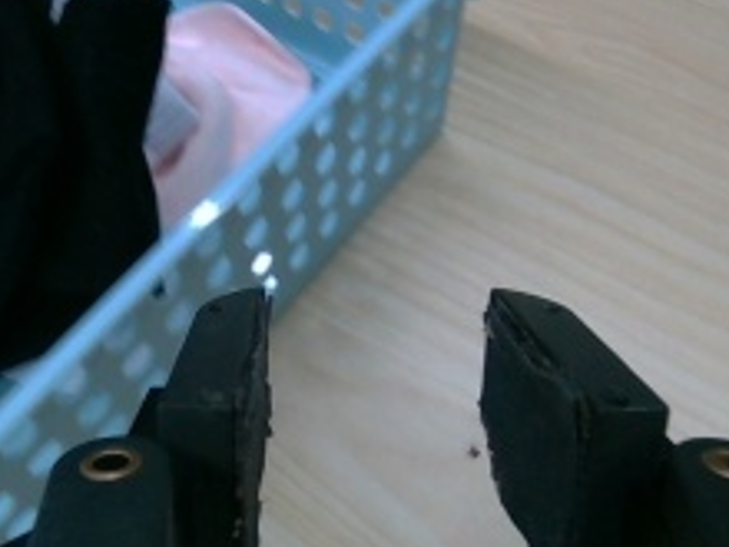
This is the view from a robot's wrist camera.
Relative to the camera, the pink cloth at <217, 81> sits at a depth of 269 mm.
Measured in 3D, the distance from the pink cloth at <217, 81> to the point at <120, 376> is 143 mm.
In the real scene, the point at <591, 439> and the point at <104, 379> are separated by 118 mm, point to point.
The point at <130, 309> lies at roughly 144 mm from the camera.
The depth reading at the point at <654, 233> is 251 mm.
